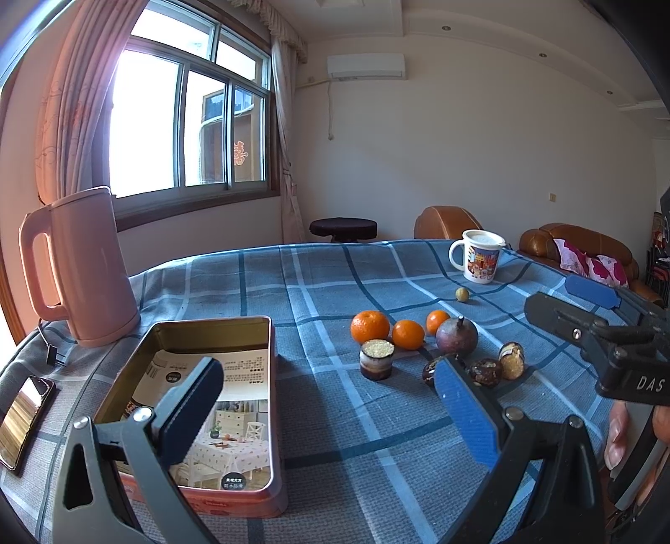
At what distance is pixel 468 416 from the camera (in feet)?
0.241

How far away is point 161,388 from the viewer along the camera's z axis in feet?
0.696

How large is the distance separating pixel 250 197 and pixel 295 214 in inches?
24.22

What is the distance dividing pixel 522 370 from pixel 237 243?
6.227ft

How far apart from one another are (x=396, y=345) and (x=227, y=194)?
173.9 centimetres

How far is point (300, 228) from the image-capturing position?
99.40 inches

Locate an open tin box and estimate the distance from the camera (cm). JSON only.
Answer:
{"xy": [238, 391], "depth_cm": 22.7}

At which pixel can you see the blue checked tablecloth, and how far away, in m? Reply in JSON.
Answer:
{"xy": [335, 285], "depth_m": 0.456}

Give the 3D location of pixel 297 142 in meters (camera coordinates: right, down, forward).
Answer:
(-0.322, -1.533, 2.406)

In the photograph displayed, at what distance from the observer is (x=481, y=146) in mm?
1948

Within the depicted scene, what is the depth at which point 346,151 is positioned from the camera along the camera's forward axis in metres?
2.344

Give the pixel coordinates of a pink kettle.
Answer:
(84,268)

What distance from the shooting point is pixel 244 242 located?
1.932 m

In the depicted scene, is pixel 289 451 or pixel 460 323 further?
pixel 460 323

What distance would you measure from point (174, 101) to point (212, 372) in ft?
5.629

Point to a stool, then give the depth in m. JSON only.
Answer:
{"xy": [344, 228], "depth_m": 2.118}

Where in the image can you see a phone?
(23, 419)

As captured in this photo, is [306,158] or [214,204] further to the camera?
[306,158]

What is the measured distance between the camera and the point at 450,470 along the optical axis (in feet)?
0.455

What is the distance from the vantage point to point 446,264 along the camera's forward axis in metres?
0.539

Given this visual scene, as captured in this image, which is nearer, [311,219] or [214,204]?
[214,204]

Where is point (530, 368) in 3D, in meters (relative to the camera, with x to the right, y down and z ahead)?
(0.243, 0.098, 0.222)
